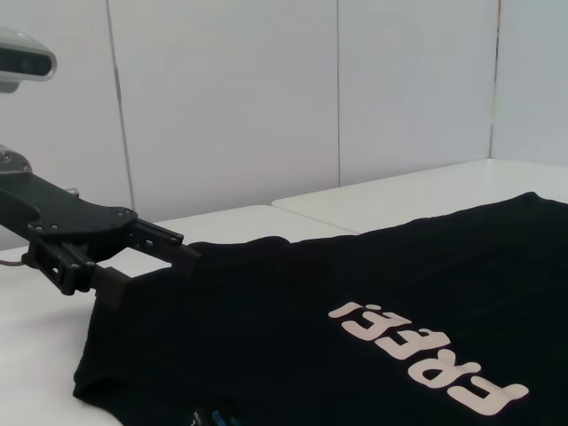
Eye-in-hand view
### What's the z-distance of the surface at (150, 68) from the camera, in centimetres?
About 81.8 cm.

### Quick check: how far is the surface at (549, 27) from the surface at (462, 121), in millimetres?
About 231 mm, straight-line.

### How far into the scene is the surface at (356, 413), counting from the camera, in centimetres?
Approximately 33.3 cm.

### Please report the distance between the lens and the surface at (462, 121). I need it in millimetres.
The camera is 1138 mm from the surface at (462, 121).

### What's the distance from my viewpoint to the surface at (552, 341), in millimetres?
Somewhere near 411 mm.

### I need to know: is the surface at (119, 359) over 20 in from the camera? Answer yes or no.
no

